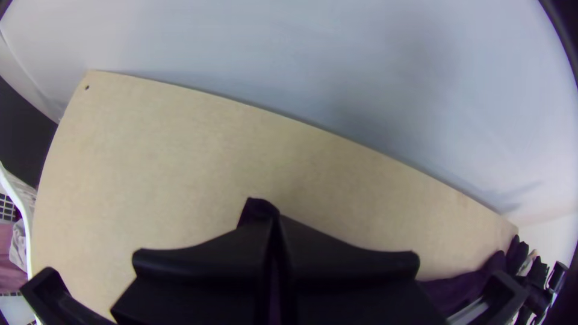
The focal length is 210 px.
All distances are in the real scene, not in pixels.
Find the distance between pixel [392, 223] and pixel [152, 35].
Pixel [392, 223] and pixel [152, 35] are 31.0 centimeters apart.
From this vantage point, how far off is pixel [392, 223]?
From the lens, pixel [392, 223] is about 19.6 centimeters away.
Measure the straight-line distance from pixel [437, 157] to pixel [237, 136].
Measured in 3D, the distance from pixel [437, 157] to pixel [237, 136] is 27.0 centimeters.
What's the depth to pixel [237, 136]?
Along the camera's viewing axis, pixel [237, 136] is 18.9 centimeters out.
